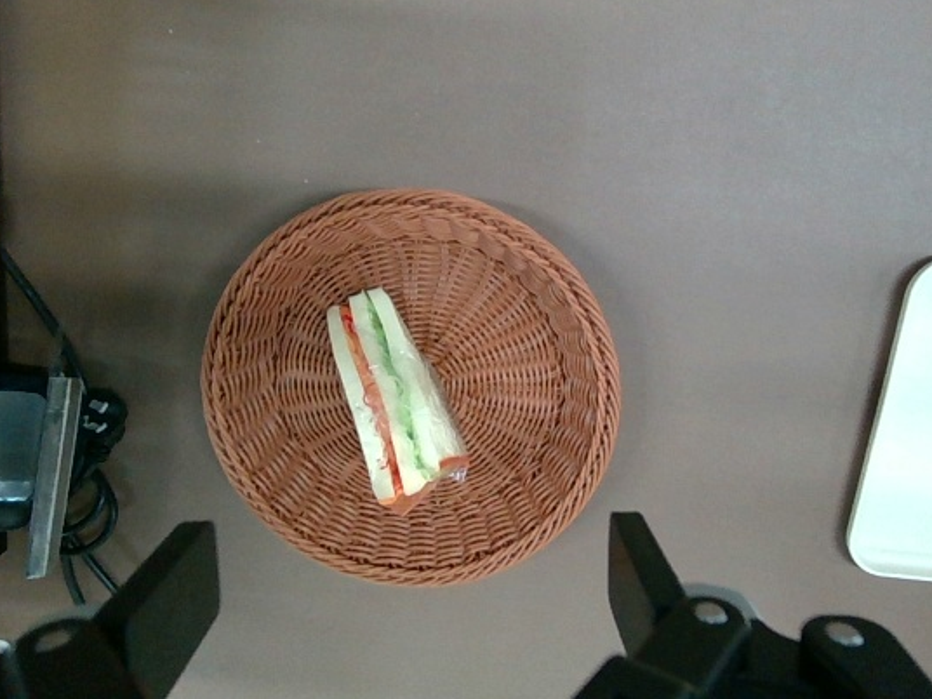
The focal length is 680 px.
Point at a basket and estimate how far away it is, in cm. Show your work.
Position in the image: (525, 301)
Endpoints: (202, 387), (619, 387)
Apparent size = 619 - 202 = 417 px
Physical size ≈ 29.2 cm
Distance from the camera = focal length × physical size / apparent size = 680 × 29.2 / 417 = 47.6 cm
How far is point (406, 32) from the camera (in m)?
0.476
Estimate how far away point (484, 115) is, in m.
0.487
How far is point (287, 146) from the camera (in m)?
0.493
